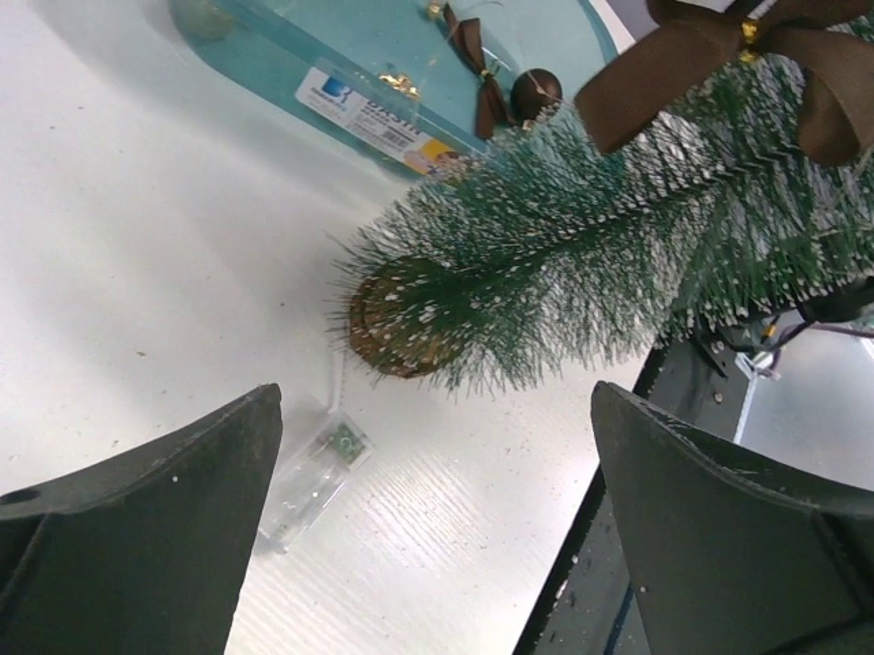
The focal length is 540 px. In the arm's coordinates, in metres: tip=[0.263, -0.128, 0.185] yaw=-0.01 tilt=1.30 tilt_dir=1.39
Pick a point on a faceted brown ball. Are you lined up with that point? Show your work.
Faceted brown ball: at (536, 92)
Going straight down, the gripper lands at: (270, 466)
Error right in the image ≈ 0.190 m
Error up in the image ≈ 0.333 m
Image right, in the arm's axes = (cos(yaw), sin(yaw)) = (cos(-0.01), sin(-0.01)) = (1.000, -0.010)
Image up, in the arm's axes = (-sin(yaw), cos(yaw)) = (0.010, 1.000)
Move = error right · image right + error up · image up = 0.190 · (1.000, -0.010) + 0.333 · (0.010, 1.000) = (0.193, 0.331) m
Target = tip + move = (0.263, -0.128) + (0.193, 0.331) = (0.456, 0.203) m
Length of the move = √(0.193² + 0.331²) = 0.383 m
Lined up (within 0.02 m)? 0.383 ≥ 0.02, so no
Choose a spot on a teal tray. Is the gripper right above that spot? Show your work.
Teal tray: at (320, 57)
Going straight down, the gripper lands at: (270, 466)
Error right in the image ≈ -0.015 m, after correcting for the viewing angle (in raw pixels, the point is right of the landing spot)
Error up in the image ≈ 0.214 m
Image right, in the arm's axes = (cos(yaw), sin(yaw)) = (cos(-0.01), sin(-0.01)) = (1.000, -0.010)
Image up, in the arm's axes = (-sin(yaw), cos(yaw)) = (0.010, 1.000)
Move = error right · image right + error up · image up = -0.015 · (1.000, -0.010) + 0.214 · (0.010, 1.000) = (-0.013, 0.214) m
Target = tip + move = (0.263, -0.128) + (-0.013, 0.214) = (0.250, 0.086) m
Length of the move = √((-0.013)² + 0.214²) = 0.214 m
Lined up (within 0.02 m)? 0.214 ≥ 0.02, so no
